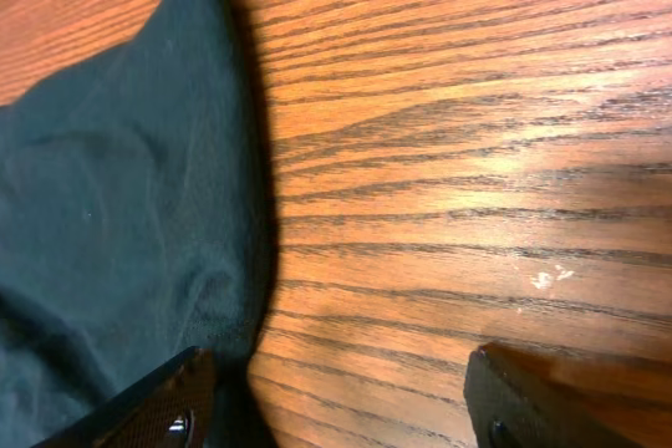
1. Is the dark cloth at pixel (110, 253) at a distance of less than 7 cm from the tips of the gripper fingers?
no
